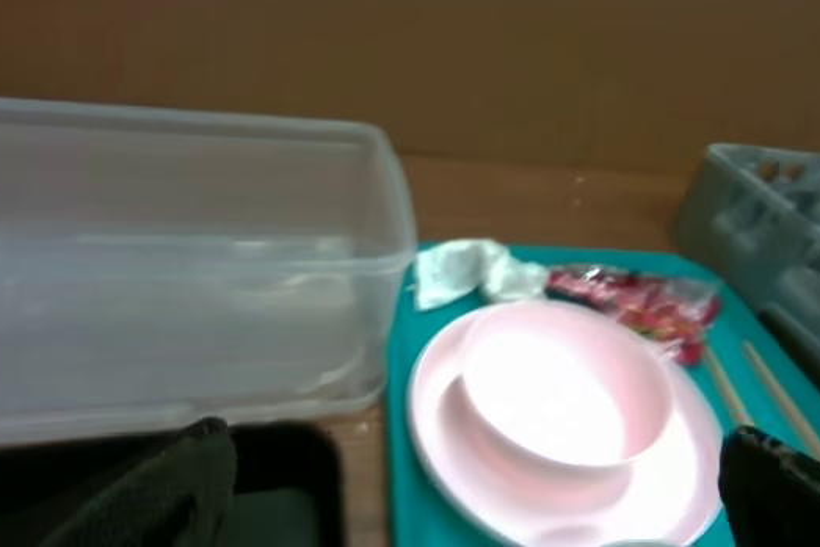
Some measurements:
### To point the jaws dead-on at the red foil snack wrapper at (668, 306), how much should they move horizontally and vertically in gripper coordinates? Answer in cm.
Move the gripper 14.2cm right and 12.3cm down.

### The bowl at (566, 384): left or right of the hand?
Right.

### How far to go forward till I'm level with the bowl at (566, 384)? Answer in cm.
Still 19.2cm.

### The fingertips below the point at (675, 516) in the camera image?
No.

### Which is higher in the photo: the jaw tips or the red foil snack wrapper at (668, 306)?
The red foil snack wrapper at (668, 306) is higher in the photo.

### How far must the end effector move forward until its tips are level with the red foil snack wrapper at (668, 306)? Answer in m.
Around 0.260m to go.

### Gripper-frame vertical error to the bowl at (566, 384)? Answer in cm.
You'd move 14.2cm down.

